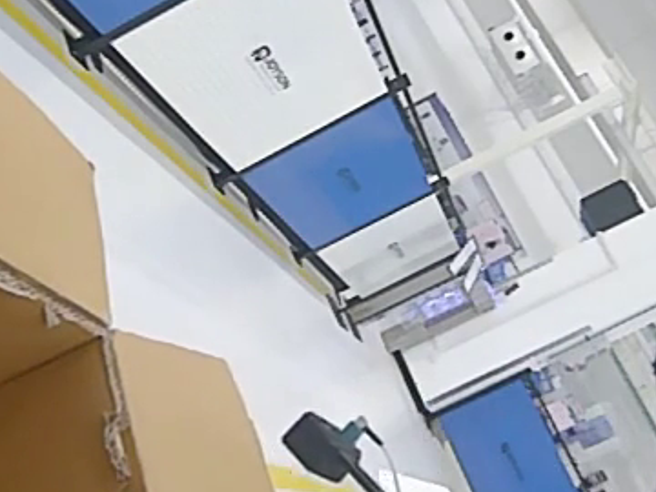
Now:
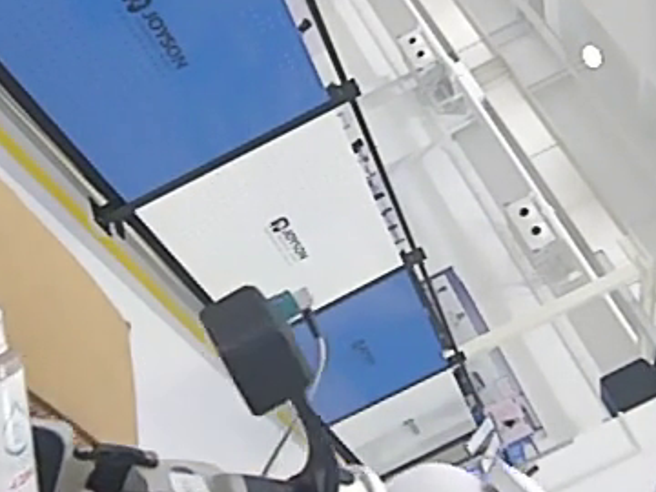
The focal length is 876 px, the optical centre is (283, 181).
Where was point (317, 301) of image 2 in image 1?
[301, 131]
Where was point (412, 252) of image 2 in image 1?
[396, 79]
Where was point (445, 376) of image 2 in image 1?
[429, 200]
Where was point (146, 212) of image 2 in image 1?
[123, 43]
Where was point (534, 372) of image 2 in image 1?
[516, 195]
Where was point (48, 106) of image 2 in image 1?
out of view
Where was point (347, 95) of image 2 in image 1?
out of view
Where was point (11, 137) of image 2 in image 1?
out of view
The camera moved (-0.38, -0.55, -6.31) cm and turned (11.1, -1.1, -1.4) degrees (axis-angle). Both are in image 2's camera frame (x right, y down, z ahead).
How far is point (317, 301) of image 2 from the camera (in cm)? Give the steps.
In image 1: (301, 131)
Lens distortion: small
Without the rotation = (301, 131) rotated by (-11.1, 1.1, 1.4) degrees = (317, 302)
Disparity in y = 302 − 301 = 1 px, too small to triangulate
Estimated depth ≈ 463.4 cm
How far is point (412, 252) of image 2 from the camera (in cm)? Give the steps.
In image 1: (396, 79)
Lens distortion: small
Without the rotation = (396, 79) rotated by (-11.1, 1.1, 1.4) degrees = (413, 252)
Disparity in x = 413 − 412 = 1 px, too small to triangulate
Estimated depth ≈ 453.9 cm
